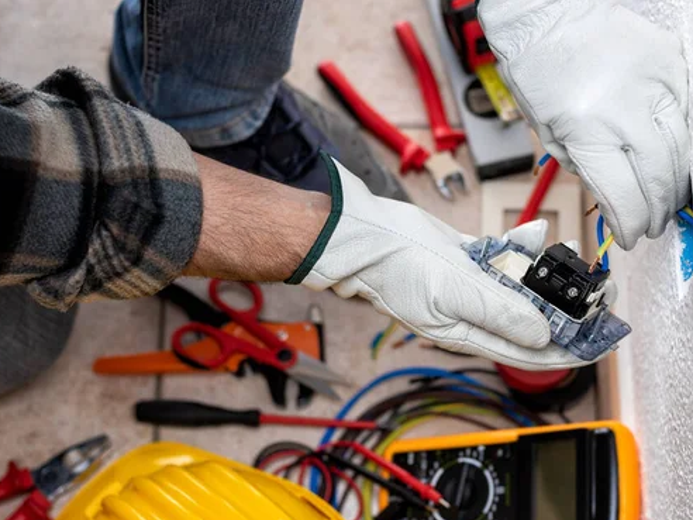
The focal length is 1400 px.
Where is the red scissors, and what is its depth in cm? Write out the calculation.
Pixel: (252, 350)
Endpoints: (192, 322), (345, 382)
Size in the image = √((345 − 192)² + (382 − 322)²) = 164 px
Real size ≈ 13.0 cm
Depth = focal length × real size / size in the image = 1400 × 13.0 / 164 = 111.0 cm
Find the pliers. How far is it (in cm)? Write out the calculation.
Pixel: (396, 135)
Endpoints: (330, 61), (465, 192)
Size in the image = √((465 − 330)² + (192 − 61)²) = 188 px
Real size ≈ 15.9 cm
Depth = focal length × real size / size in the image = 1400 × 15.9 / 188 = 118.4 cm
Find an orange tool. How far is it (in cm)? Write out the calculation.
Pixel: (209, 347)
Endpoints: (93, 369), (319, 333)
Size in the image = √((319 − 93)² + (369 − 333)²) = 229 px
Real size ≈ 18.3 cm
Depth = focal length × real size / size in the image = 1400 × 18.3 / 229 = 111.9 cm
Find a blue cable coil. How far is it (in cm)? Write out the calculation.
Pixel: (386, 378)
Endpoints: (321, 437), (465, 375)
Size in the image = √((465 − 321)² + (437 − 375)²) = 157 px
Real size ≈ 12.4 cm
Depth = focal length × real size / size in the image = 1400 × 12.4 / 157 = 110.6 cm
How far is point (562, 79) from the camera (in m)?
0.843
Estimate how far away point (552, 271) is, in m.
0.857
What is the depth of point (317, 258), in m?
0.881
